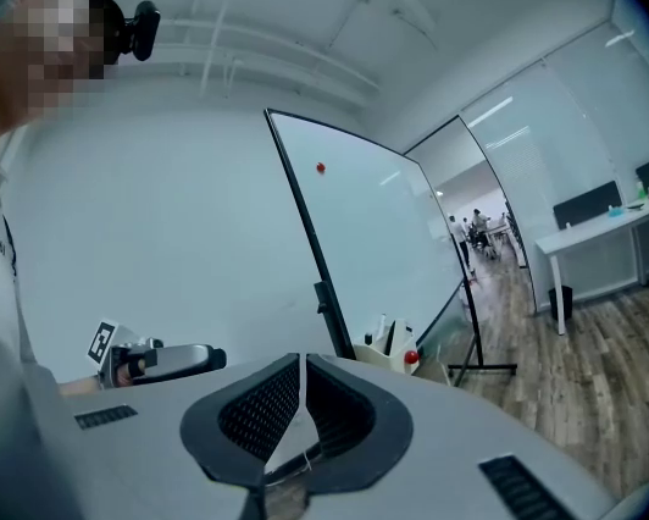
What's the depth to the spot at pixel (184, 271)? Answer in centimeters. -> Approx. 85.2 centimeters.
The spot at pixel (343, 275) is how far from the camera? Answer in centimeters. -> Approx. 46.8 centimeters.
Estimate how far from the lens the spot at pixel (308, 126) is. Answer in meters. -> Approx. 0.578 meters.
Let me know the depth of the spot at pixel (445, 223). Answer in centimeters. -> Approx. 121.0 centimeters.
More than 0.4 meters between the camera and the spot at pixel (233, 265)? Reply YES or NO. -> YES.
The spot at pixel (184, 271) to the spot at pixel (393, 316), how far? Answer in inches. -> Approx. 40.8 inches.
